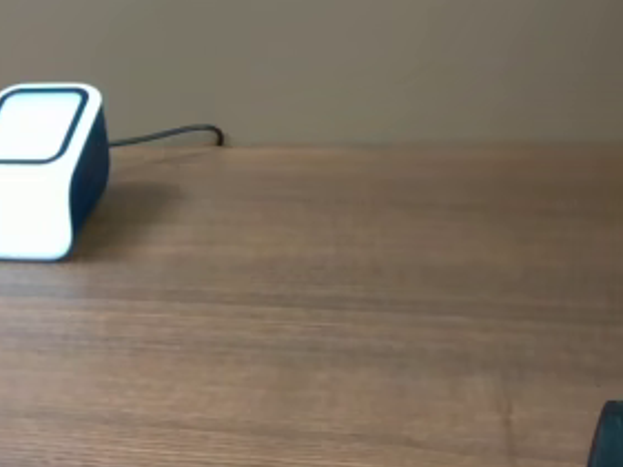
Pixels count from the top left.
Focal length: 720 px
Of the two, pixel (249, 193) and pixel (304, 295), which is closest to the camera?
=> Pixel (304, 295)
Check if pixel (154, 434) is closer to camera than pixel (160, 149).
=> Yes
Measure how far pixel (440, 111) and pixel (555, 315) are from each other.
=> Approximately 24.6 centimetres
